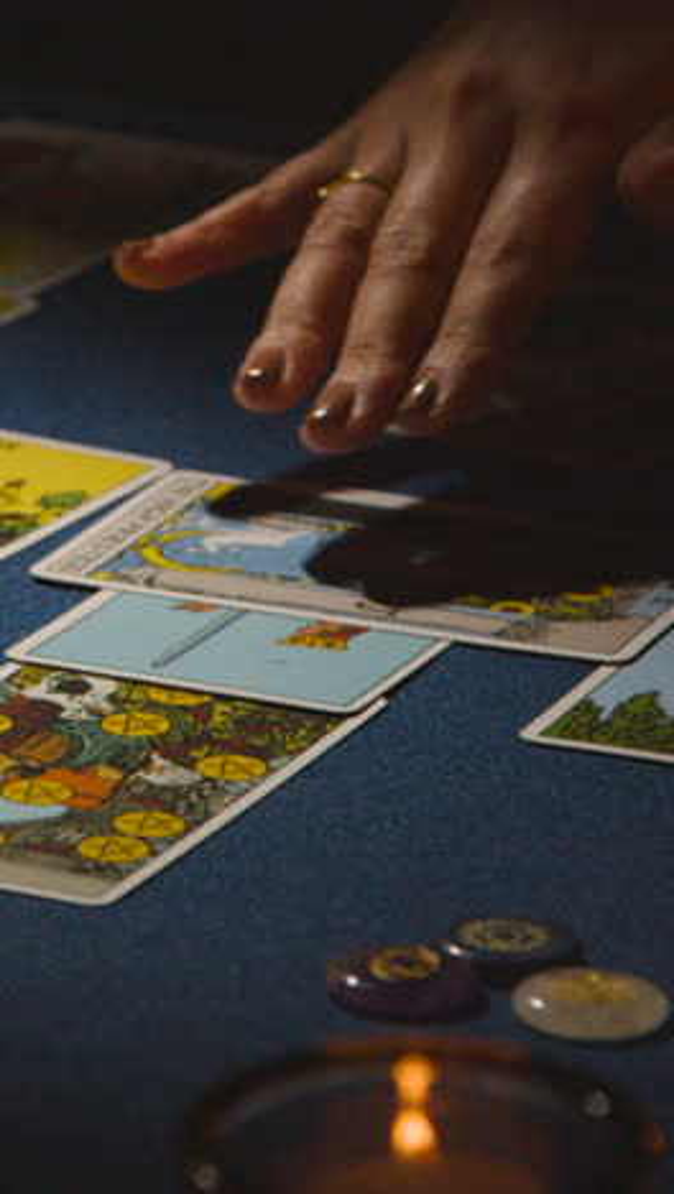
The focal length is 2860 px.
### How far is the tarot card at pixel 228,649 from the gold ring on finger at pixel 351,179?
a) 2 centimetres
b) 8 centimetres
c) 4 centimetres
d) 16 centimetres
d) 16 centimetres

